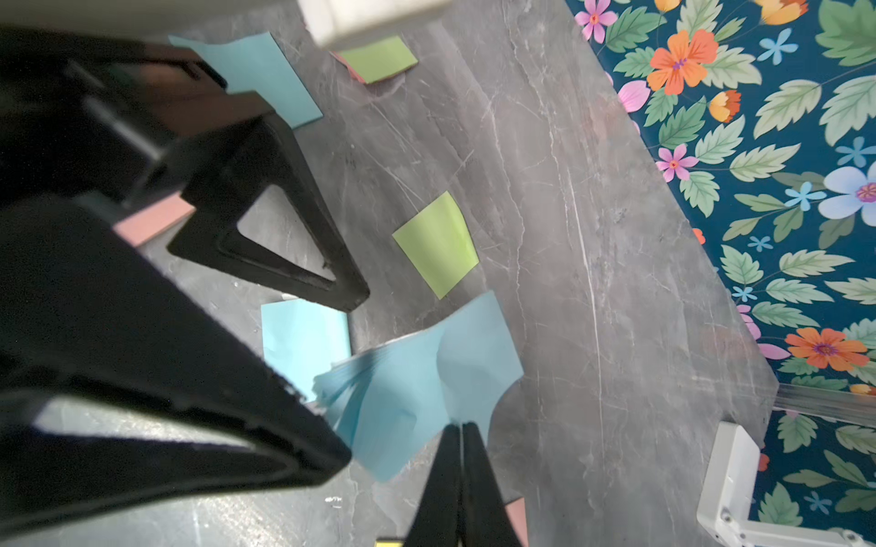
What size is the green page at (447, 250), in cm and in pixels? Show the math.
Actual size ≈ 7.5 cm
Edges: (419, 212), (466, 276)
Size in pixels = √((466 - 419)² + (276 - 212)²) = 79 px
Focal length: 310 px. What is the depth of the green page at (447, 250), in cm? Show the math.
Distance from the camera = focal length × actual size / size in pixels = 310 × 7.5 / 79 = 29.4 cm
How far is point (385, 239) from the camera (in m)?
0.282
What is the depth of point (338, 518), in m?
0.235
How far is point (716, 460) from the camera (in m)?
0.440
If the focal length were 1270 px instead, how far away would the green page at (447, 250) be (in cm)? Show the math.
Distance from the camera = focal length × actual size / size in pixels = 1270 × 7.5 / 79 = 120.6 cm
